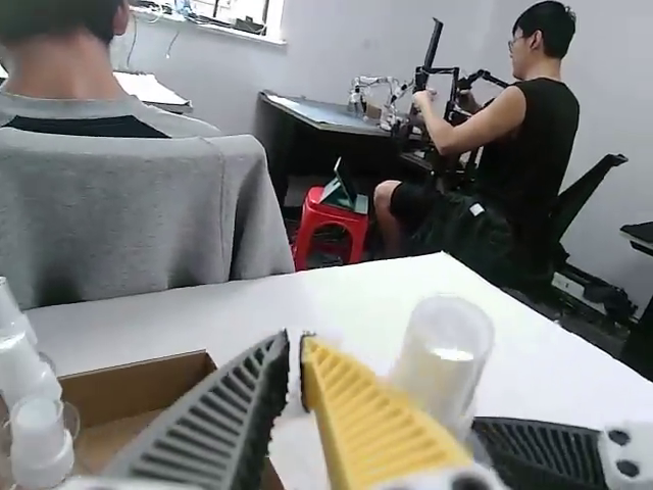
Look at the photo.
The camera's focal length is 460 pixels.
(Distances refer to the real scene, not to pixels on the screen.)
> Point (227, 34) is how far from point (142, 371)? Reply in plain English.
2.37 m or so.
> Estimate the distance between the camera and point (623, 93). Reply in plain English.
Point (623, 93) sits about 2.42 m away.
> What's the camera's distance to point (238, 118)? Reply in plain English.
Its depth is about 2.60 m.
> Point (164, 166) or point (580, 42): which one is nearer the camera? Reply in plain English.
That would be point (164, 166).
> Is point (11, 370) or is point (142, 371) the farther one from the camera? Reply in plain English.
Point (142, 371) is deeper.
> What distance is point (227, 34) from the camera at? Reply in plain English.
2.40 m or so.
